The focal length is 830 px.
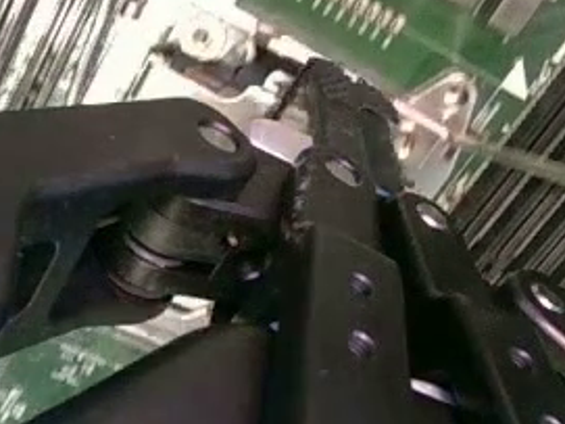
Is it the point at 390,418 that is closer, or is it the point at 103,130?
the point at 390,418

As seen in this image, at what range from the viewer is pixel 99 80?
0.164m

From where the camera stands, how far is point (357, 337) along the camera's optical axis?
8.5 cm

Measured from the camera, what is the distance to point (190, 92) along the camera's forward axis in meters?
0.162

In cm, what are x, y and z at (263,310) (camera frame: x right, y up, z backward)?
(-0.2, -1.1, -9.7)

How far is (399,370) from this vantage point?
3.28 inches

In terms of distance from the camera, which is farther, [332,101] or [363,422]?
[332,101]

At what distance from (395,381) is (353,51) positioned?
0.312ft

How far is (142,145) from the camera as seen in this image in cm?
10.3

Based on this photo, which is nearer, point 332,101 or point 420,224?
point 420,224

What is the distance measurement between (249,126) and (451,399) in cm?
6.1

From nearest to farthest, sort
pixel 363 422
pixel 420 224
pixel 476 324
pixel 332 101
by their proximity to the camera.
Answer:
1. pixel 363 422
2. pixel 476 324
3. pixel 420 224
4. pixel 332 101

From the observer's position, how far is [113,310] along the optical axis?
0.108 metres

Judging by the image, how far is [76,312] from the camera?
0.340 ft

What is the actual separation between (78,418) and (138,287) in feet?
0.138

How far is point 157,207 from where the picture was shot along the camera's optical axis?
10.5 cm

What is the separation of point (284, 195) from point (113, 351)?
0.323 feet

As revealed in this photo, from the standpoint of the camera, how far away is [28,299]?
9.5cm

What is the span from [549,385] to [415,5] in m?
0.088

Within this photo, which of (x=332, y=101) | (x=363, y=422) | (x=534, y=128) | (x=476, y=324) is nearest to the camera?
(x=363, y=422)

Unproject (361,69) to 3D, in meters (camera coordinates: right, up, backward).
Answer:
(0.016, 0.029, -0.165)

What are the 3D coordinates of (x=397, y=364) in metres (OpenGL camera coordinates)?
(0.011, -0.015, -0.084)
